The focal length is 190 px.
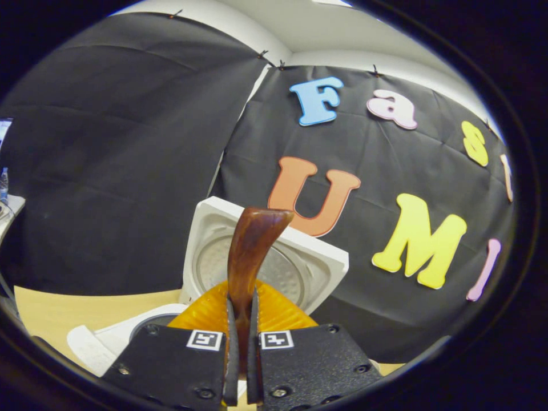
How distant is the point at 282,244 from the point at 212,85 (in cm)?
83.8

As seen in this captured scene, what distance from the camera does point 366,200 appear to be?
583 millimetres

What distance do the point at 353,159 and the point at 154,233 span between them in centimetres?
84.9

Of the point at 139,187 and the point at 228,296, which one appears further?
the point at 139,187

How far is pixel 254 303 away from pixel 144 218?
2.287 ft

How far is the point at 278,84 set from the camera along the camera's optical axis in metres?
0.761

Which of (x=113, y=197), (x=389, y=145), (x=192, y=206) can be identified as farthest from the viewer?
(x=192, y=206)

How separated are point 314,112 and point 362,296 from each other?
0.831m

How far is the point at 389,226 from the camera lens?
0.540m

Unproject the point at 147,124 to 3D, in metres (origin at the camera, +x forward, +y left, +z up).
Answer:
(0.514, 0.468, 0.369)

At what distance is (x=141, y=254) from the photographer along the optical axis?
601 millimetres

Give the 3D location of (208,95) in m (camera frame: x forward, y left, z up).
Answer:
(0.632, 0.262, 0.562)

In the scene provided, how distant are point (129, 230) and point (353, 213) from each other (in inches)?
33.45

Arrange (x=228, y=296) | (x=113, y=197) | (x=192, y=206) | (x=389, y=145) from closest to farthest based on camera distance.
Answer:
1. (x=228, y=296)
2. (x=113, y=197)
3. (x=389, y=145)
4. (x=192, y=206)

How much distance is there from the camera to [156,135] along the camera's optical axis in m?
0.551

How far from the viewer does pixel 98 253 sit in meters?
0.472

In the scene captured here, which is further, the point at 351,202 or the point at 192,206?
the point at 192,206

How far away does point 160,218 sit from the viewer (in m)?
0.631

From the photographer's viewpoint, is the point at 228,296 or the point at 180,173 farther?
the point at 180,173

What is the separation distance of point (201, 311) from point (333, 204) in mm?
593

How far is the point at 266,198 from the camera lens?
0.692 meters

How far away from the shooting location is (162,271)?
0.673 meters

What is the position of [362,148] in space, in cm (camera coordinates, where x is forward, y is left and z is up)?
(61.0, -34.9, 24.3)
